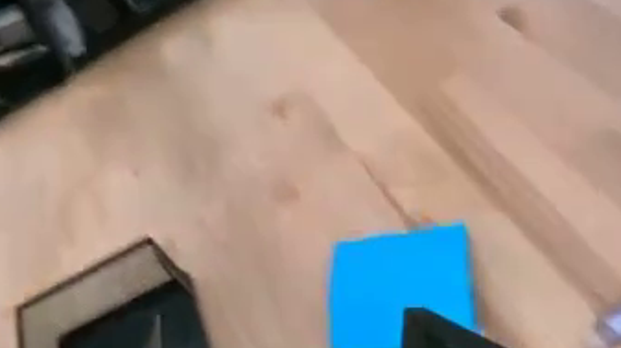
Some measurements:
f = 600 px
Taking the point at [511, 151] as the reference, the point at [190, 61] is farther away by 18 cm.
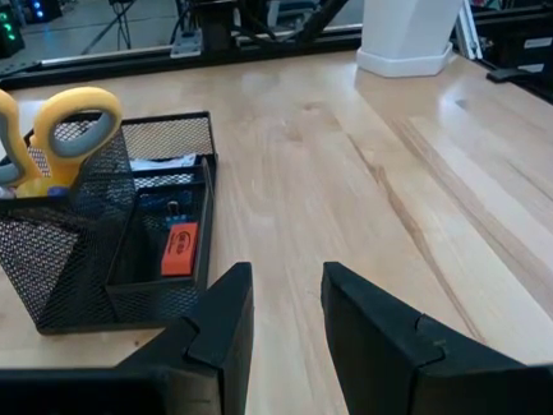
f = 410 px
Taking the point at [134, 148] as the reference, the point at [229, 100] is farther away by 15 cm.
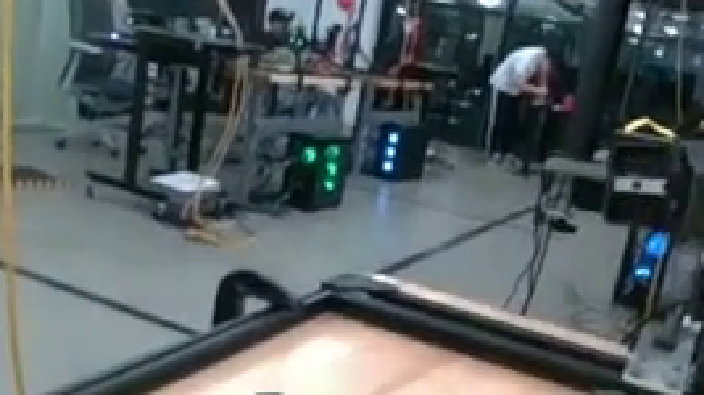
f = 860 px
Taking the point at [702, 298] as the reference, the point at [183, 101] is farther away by 480 cm.
